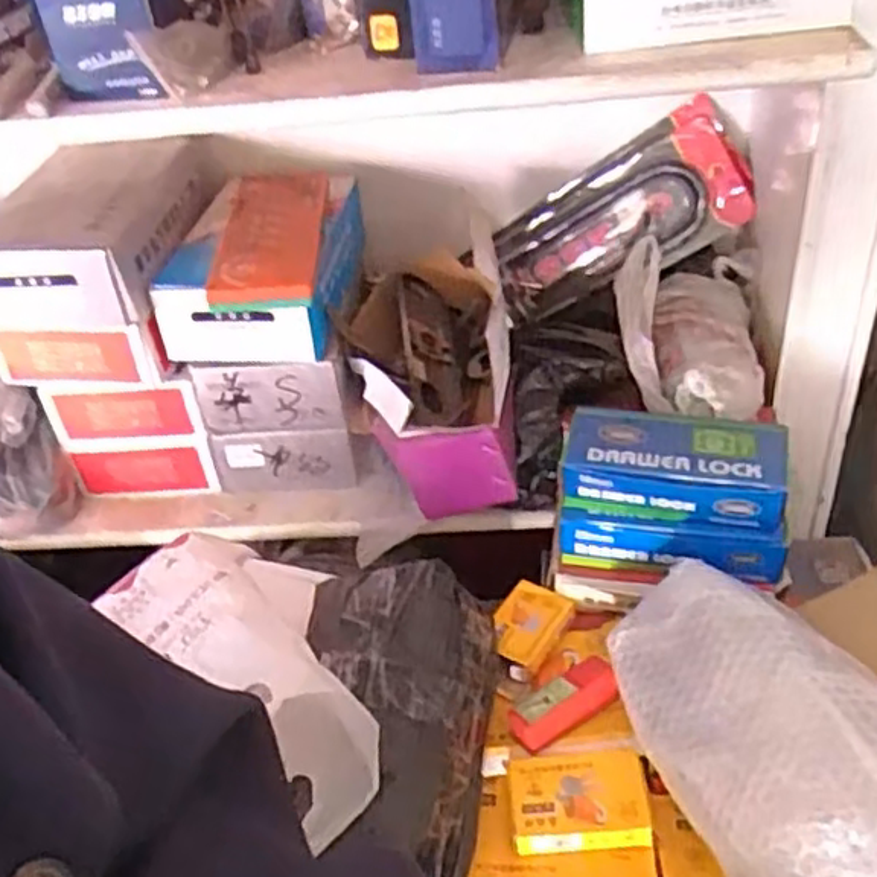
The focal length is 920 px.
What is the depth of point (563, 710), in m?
0.70
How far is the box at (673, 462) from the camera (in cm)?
75.1
